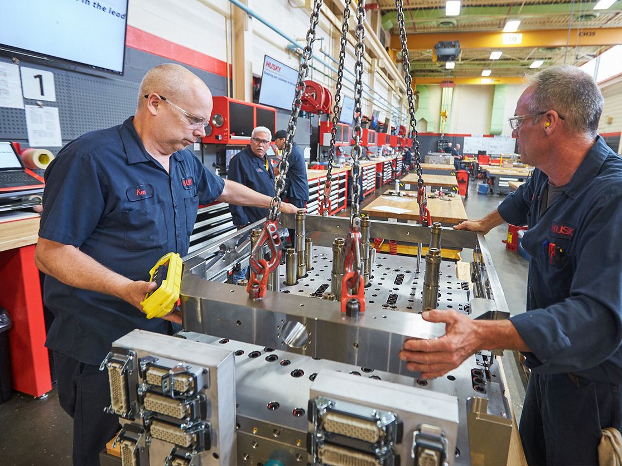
depth at the navy work shirt located at column 116, row 228 (cm) ... 126.4
the spot at column 74, row 228 observed depth (cm) ... 117.4
camera range to the yellow and black handheld device (cm) ... 97.7
straight-line distance the yellow and black handheld device located at column 165, row 286 to the navy work shirt located at column 116, row 228 (cm) ... 41.0
depth reading for the flat screen monitor located at column 278, row 84 (cm) ... 471.6
